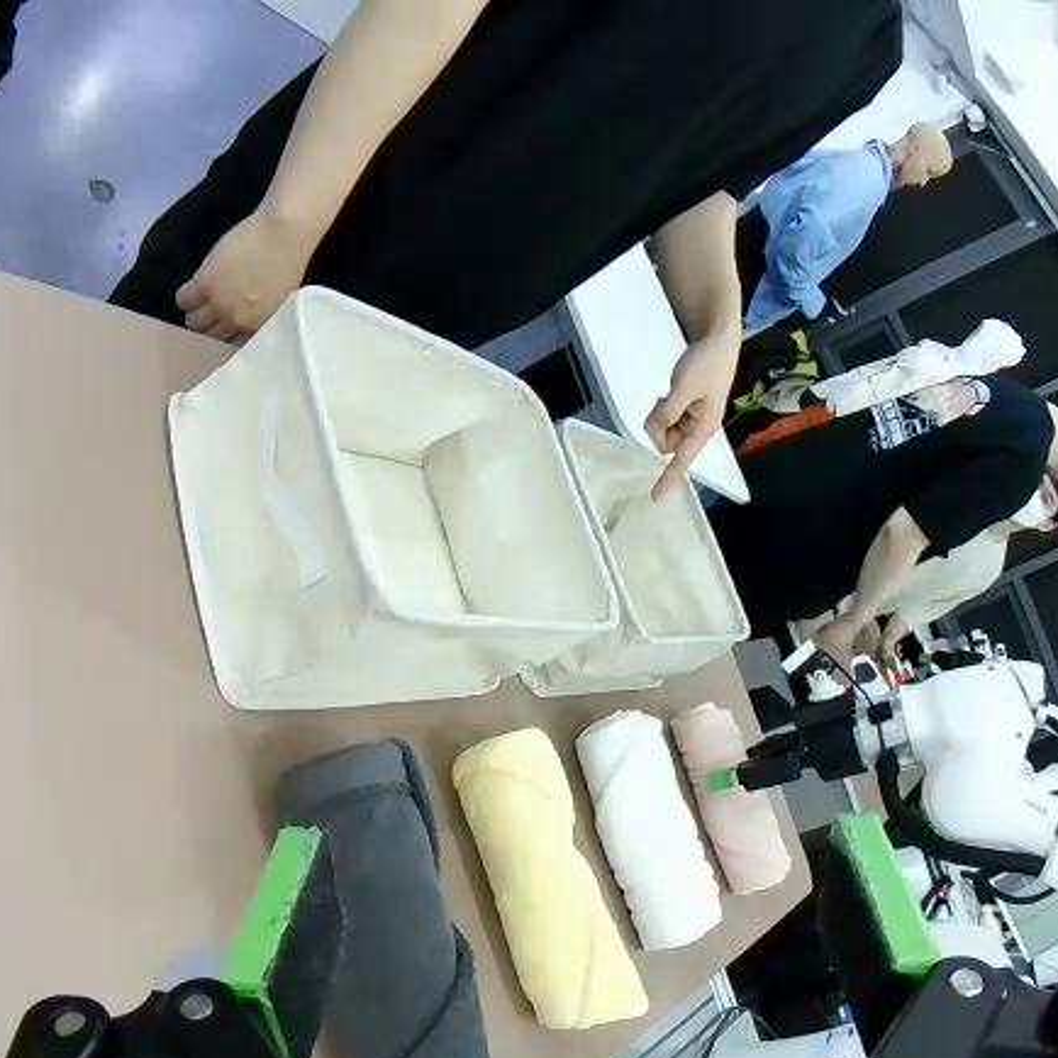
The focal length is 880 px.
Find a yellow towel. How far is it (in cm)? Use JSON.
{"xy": [578, 976], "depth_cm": 56.3}
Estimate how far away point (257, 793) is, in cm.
47.7
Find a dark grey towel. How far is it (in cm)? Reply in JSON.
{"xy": [405, 1017], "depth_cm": 41.9}
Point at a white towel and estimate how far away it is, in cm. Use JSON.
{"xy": [649, 834], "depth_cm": 73.5}
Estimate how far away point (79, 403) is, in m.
0.465
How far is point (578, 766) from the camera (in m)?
0.776
